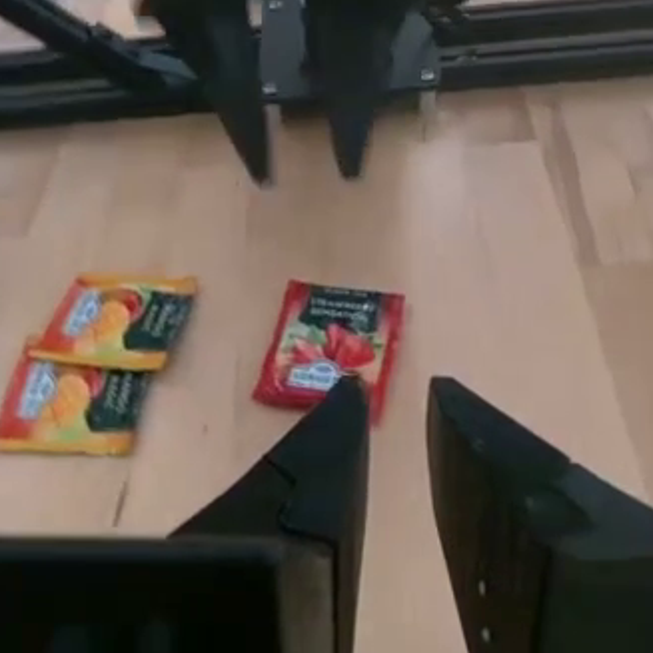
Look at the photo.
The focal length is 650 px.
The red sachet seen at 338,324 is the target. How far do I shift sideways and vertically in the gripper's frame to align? 13 mm left / 75 mm down
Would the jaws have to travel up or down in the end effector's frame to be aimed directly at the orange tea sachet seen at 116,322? down
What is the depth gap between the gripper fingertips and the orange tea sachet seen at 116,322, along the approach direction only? 234 mm
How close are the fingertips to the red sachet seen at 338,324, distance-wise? 237 mm
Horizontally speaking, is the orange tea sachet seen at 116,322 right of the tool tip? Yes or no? no
